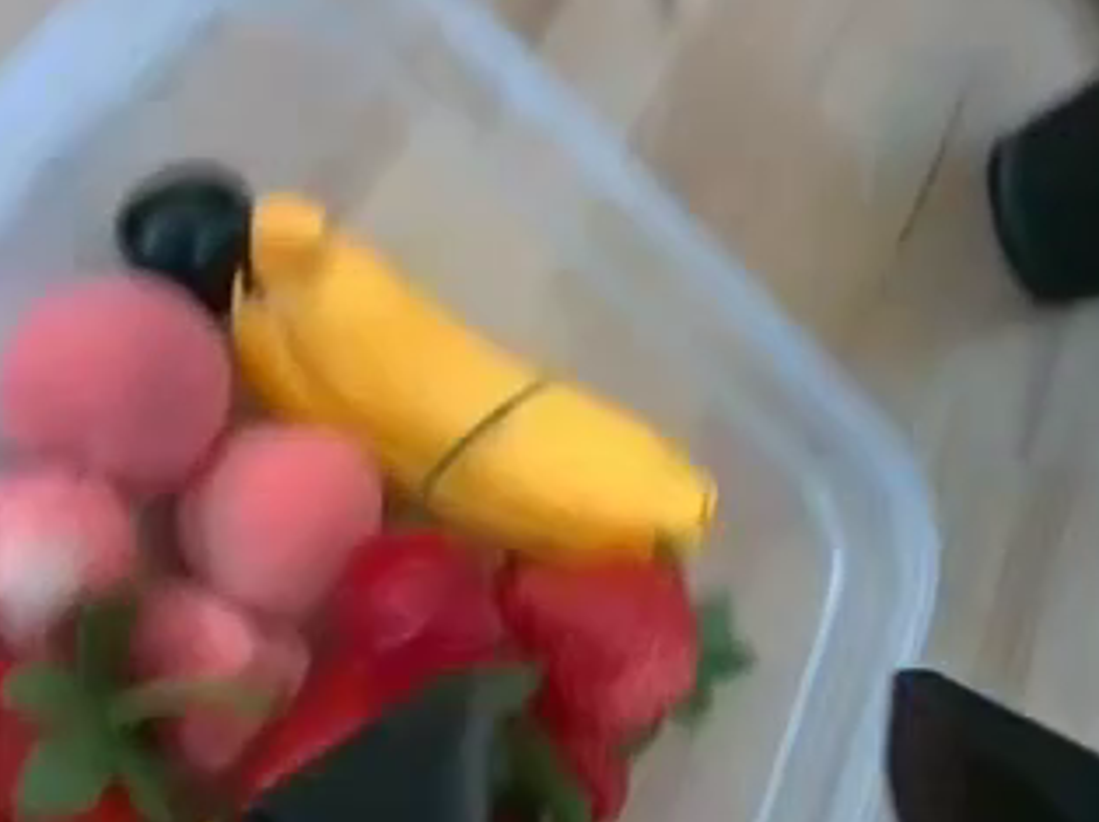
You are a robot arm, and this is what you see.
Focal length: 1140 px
Between the produce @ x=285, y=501 and the yellow banana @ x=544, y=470, which has the smaller pixel column number, counting from the image's left edge: the yellow banana or the produce?
a. the yellow banana
b. the produce
b. the produce
Suppose the yellow banana is rotated so it points at the toy fruit @ x=113, y=351. Does it then point left or right in the camera's view?
a. right
b. left
b. left
With the origin at the toy fruit @ x=113, y=351 and x increasing to the left in the image, is the produce's x coordinate negative or positive?
a. positive
b. negative
b. negative
